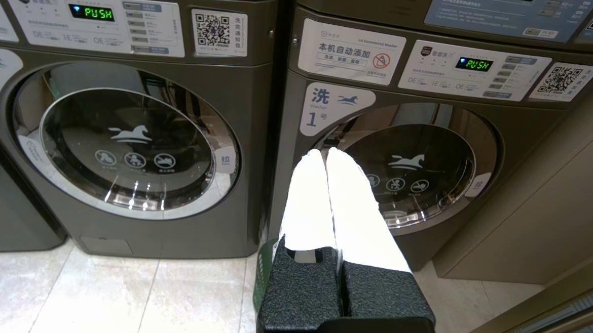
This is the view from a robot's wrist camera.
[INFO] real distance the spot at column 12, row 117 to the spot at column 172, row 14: 48 cm.
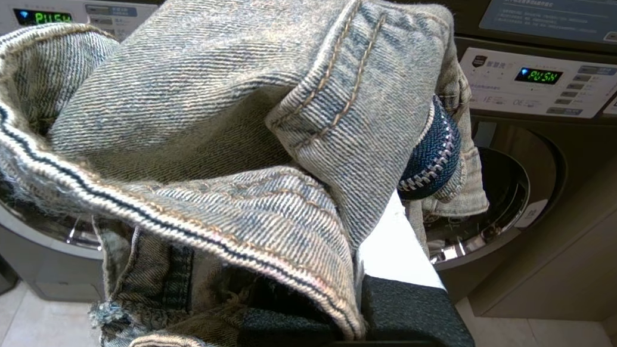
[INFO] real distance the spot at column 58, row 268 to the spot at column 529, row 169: 114 cm.
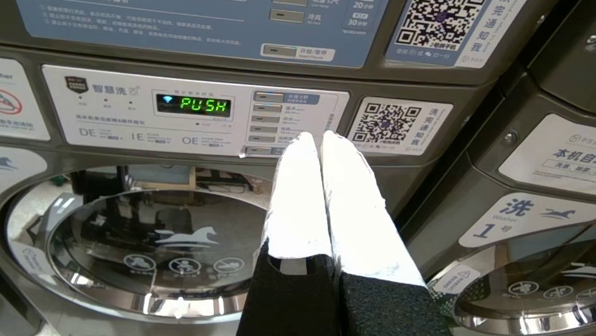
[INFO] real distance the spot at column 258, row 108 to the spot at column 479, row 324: 83 cm.
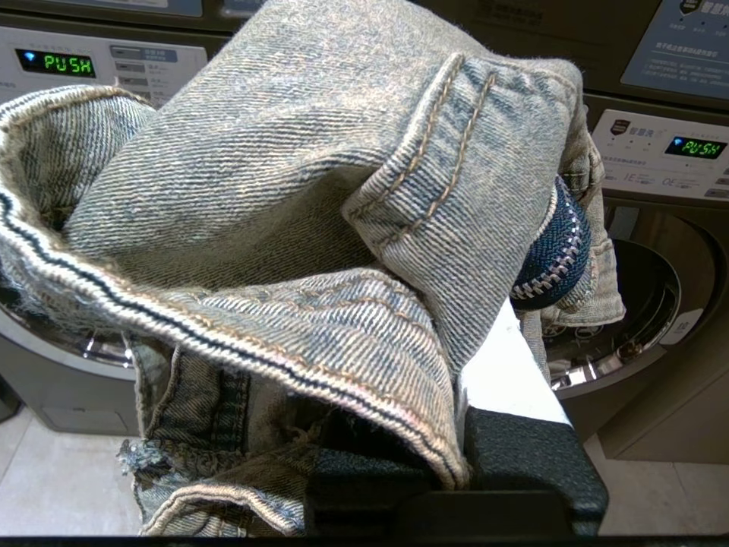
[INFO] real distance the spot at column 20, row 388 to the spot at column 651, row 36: 120 cm.
